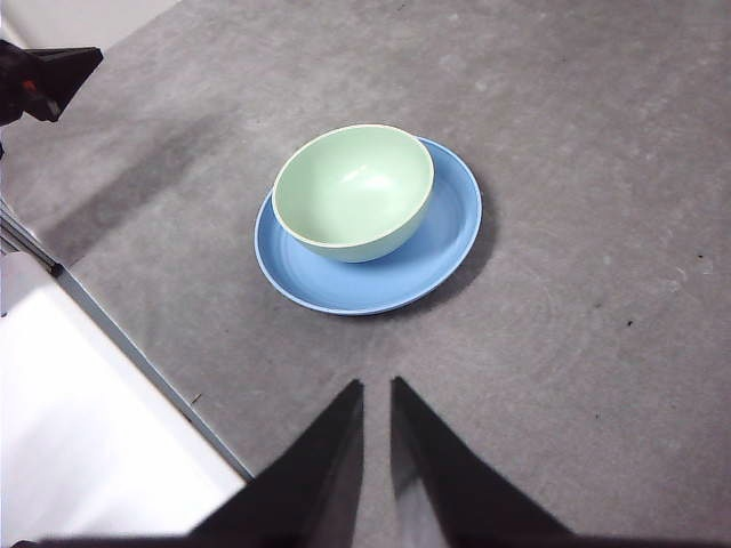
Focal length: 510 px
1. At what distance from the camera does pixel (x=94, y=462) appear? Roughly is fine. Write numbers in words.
thirty-nine centimetres
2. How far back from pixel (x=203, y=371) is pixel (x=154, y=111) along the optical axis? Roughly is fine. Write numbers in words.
twenty-one centimetres
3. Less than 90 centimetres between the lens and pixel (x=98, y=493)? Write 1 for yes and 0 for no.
1
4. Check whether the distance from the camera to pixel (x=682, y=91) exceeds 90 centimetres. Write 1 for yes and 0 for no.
0
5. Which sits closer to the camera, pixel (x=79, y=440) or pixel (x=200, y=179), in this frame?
pixel (x=79, y=440)
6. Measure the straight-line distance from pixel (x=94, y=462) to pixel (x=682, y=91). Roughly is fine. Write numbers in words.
fifty-nine centimetres
